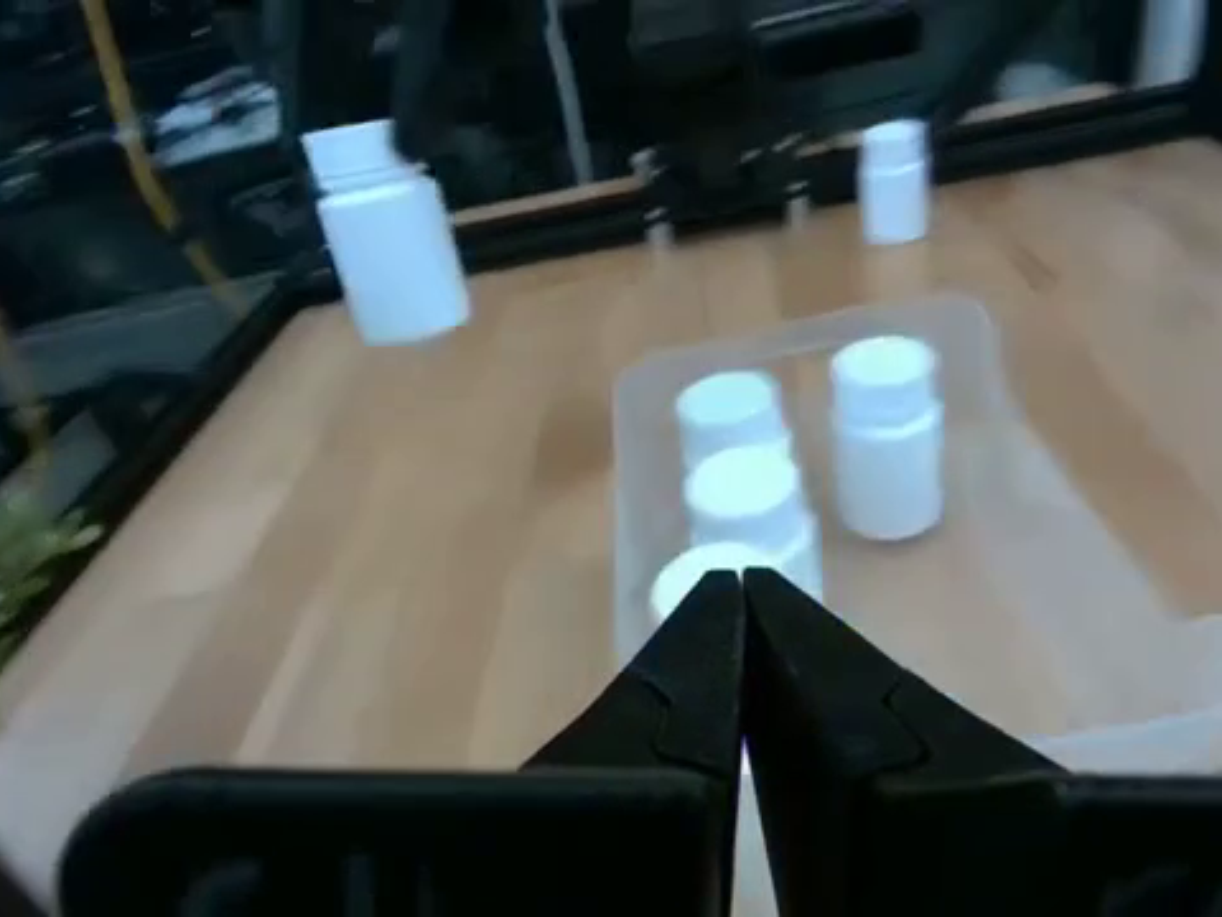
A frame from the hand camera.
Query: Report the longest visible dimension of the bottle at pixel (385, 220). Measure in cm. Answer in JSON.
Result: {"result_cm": 7.0}
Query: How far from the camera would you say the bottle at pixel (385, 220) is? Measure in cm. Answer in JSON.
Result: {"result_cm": 26.3}
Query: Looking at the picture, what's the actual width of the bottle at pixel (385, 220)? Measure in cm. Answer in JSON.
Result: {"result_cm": 4.0}
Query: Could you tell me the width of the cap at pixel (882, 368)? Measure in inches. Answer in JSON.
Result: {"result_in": 1.4}
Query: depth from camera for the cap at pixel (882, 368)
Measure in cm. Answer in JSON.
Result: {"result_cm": 29.9}
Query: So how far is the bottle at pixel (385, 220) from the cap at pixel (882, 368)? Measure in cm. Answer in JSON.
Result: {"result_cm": 17.8}
